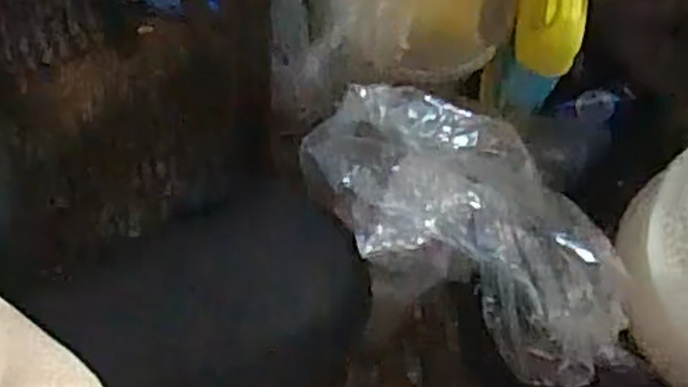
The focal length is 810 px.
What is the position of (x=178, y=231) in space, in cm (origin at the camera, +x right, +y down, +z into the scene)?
(-19.4, 4.5, 94.5)

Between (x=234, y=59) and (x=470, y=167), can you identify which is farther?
(x=234, y=59)

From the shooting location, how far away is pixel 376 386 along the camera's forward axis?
89.8cm

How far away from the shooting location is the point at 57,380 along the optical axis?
1.300 feet

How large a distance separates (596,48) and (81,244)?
0.678 metres

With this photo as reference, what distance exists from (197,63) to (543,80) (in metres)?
0.392

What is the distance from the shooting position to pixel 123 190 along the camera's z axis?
0.944 metres

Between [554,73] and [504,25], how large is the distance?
7.5cm

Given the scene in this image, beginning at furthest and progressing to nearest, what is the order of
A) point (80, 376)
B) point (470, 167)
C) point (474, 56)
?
point (474, 56), point (470, 167), point (80, 376)

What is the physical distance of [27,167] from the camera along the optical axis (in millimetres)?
933

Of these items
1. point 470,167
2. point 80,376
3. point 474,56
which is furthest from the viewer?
point 474,56

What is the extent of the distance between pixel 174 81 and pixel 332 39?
0.721 ft

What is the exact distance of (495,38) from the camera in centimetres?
89.6

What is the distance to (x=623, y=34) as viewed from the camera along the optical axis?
102.6cm

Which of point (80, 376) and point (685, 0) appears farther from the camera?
point (685, 0)

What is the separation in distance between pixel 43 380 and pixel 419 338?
1.815 feet

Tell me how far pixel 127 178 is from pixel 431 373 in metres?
0.413

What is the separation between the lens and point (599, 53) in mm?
1048

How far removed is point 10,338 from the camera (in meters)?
0.409

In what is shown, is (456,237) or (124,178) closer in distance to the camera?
(456,237)

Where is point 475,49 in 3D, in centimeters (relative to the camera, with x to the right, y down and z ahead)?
(14.2, -15.6, 89.1)

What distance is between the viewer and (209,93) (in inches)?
36.59

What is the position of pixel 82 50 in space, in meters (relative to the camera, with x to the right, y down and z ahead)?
(-0.302, -0.165, 0.927)
